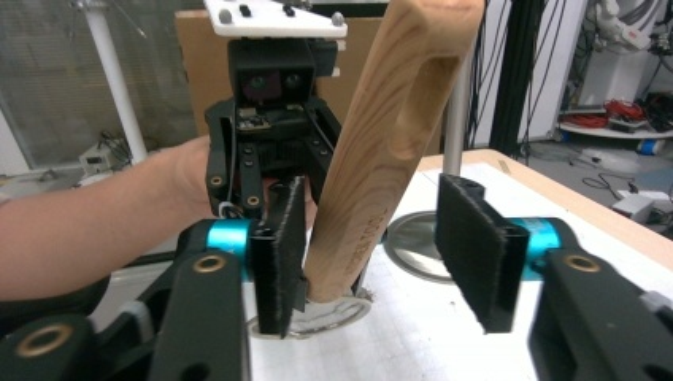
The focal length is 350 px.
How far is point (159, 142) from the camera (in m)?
2.53
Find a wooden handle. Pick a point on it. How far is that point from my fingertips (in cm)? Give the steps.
Where the fingertips would meet: at (363, 216), depth ~ 11.2 cm
Wooden handle: at (426, 34), depth ~ 7.1 cm
Forward = object depth - fingertip depth = 7.1 - 11.2 = -4.1 cm
Right of the fingertips ~ 1.0 cm
Down from the fingertips ~ -4.1 cm
Distance = sqrt(forward**2 + right**2 + down**2) = sqrt((-4.1)**2 + 1.0**2 + (-4.1)**2) = 5.9 cm
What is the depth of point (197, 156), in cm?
26.1
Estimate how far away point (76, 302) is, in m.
0.39
